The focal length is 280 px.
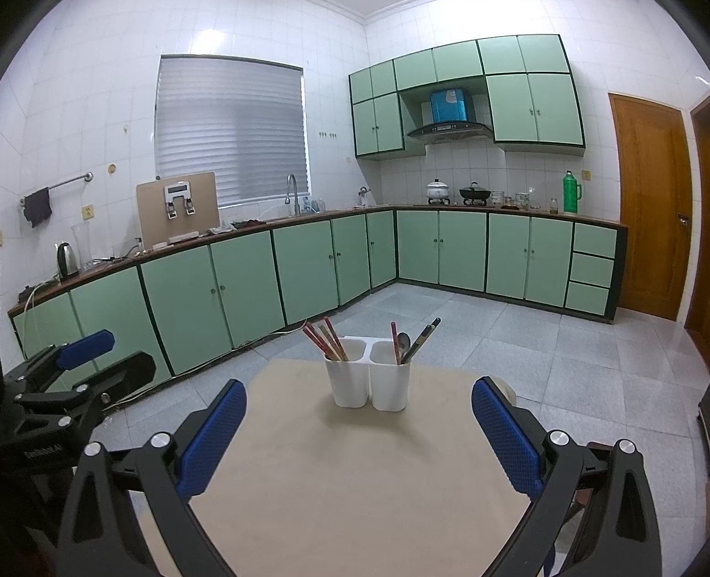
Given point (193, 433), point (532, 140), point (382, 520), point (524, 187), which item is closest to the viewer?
point (193, 433)

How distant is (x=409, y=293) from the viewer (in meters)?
2.560

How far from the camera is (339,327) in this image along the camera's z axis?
199.0cm

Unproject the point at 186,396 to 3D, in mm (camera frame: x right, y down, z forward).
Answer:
(-938, 583, 1264)

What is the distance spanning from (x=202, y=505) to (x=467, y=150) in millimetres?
3100

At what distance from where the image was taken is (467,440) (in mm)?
391

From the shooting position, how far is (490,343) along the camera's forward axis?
1.588 meters

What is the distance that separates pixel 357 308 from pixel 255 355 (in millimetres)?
942

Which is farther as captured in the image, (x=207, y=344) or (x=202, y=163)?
(x=202, y=163)

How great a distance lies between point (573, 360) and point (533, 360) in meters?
0.287

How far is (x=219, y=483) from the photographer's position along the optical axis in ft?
1.075

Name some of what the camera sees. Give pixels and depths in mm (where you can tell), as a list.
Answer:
- small beige table [354, 473]: 359 mm
- white two-cup utensil holder [368, 379]: 478 mm
- metal spoon [404, 343]

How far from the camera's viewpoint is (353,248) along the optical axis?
7.535ft

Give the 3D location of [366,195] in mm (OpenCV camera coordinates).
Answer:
(124, -1033, 3001)

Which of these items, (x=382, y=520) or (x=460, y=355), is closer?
(x=382, y=520)

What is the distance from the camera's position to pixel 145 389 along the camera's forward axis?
1.231 meters

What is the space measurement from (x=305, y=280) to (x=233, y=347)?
2.277 feet

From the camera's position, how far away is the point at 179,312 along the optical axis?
1350 millimetres
